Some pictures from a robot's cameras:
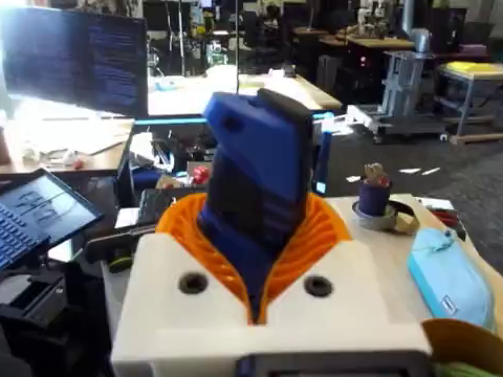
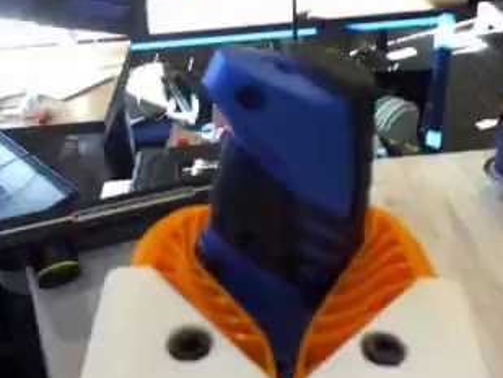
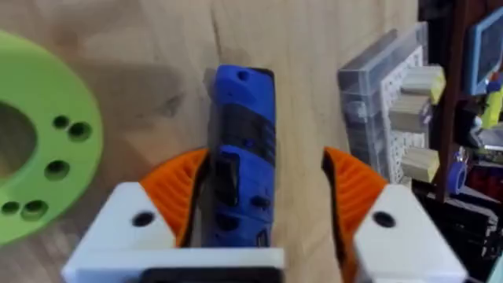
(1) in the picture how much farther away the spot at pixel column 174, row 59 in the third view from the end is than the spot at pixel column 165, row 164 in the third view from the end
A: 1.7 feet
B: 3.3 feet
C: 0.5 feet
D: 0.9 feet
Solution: B
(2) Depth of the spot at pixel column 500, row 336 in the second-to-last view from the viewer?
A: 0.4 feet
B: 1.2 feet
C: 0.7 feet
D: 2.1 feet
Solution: D
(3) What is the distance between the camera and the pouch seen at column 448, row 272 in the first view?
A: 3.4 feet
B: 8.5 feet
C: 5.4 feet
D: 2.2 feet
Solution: D
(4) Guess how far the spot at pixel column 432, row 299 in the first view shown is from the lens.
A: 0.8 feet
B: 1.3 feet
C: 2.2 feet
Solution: C
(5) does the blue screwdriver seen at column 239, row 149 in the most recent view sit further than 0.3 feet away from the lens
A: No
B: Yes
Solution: B
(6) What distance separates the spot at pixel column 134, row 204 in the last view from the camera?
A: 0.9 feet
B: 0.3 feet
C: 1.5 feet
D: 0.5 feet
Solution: D
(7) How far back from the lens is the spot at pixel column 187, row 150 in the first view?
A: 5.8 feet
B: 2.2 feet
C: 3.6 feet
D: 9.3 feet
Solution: D
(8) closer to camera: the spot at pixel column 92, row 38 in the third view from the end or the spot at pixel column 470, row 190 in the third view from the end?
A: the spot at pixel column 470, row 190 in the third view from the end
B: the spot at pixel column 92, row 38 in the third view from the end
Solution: B
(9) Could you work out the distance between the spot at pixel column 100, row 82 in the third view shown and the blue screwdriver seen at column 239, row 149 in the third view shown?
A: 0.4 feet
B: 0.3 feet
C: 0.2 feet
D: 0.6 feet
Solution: B
